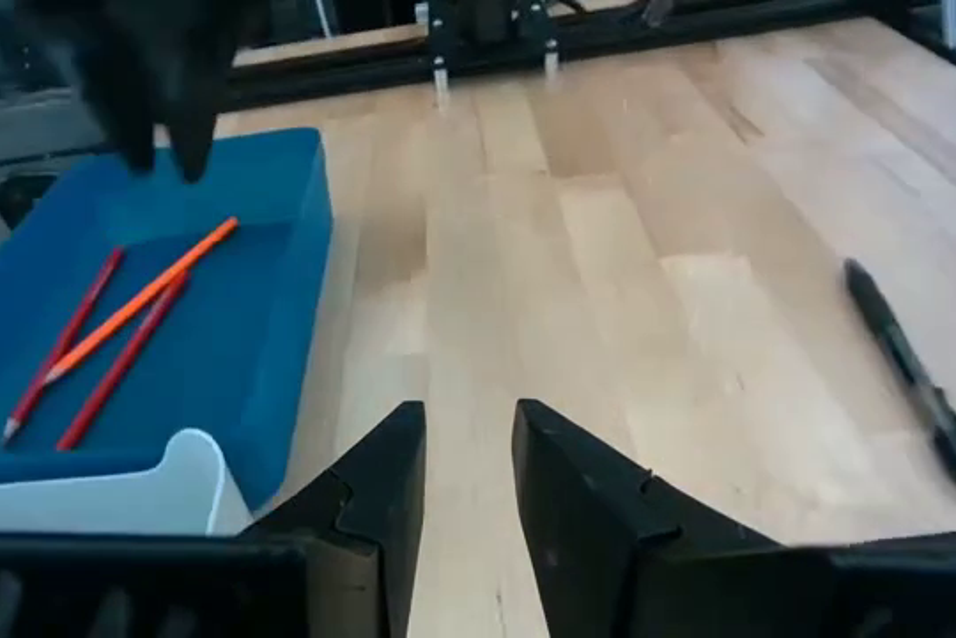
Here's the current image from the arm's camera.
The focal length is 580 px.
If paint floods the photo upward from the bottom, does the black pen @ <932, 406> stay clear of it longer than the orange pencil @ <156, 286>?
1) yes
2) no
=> 2
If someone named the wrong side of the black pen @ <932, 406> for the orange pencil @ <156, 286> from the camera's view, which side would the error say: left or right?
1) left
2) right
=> 2
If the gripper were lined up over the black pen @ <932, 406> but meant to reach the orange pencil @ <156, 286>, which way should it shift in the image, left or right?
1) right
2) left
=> 2
